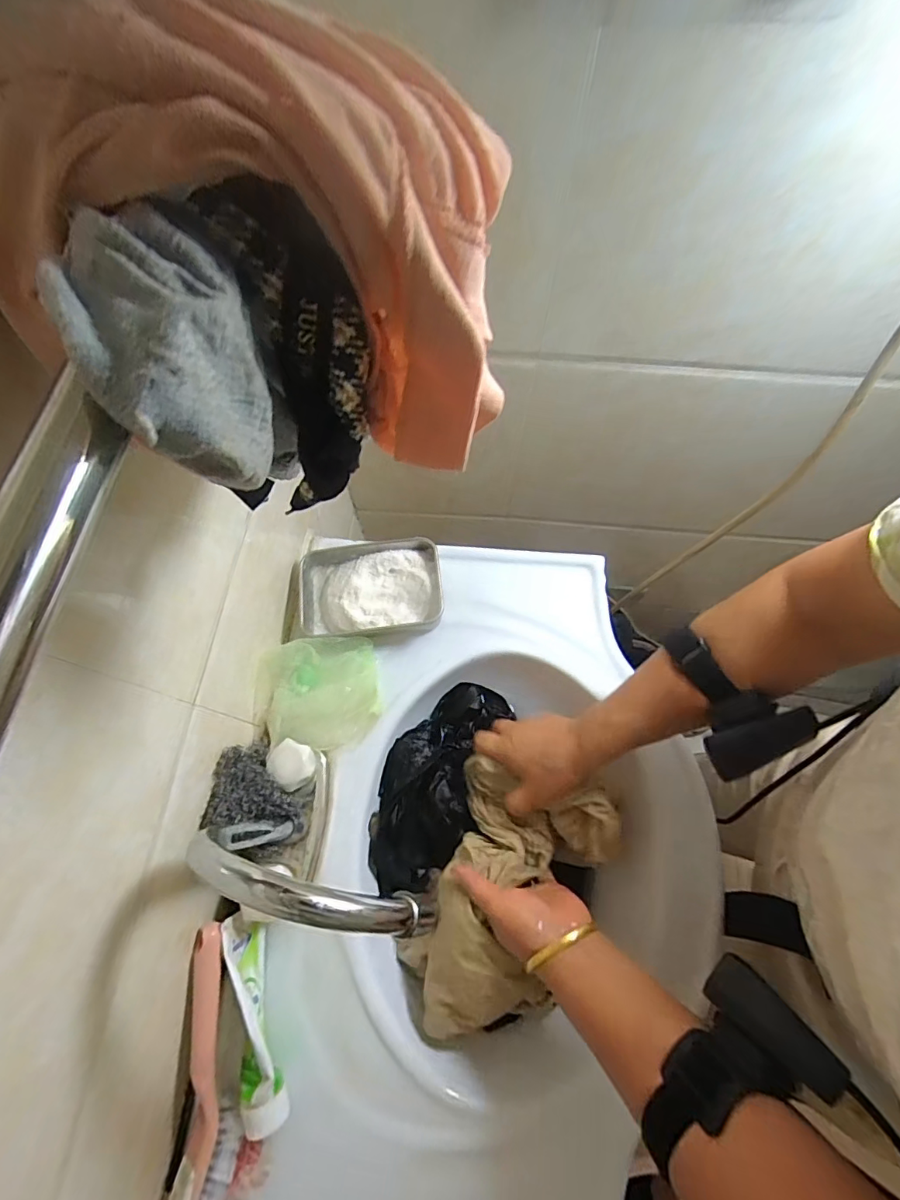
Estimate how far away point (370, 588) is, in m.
0.51
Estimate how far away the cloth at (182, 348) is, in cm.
13.8
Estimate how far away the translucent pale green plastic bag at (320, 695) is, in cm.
48.9
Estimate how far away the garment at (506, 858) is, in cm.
43.3
